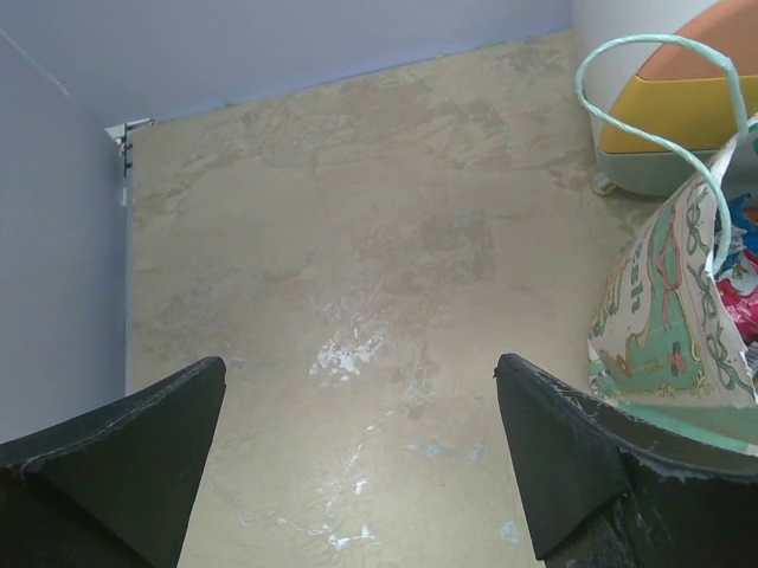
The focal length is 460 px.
Q1. Tell the distance of the fingers tips to the bag at (667, 348).
A1. Around 200 mm.

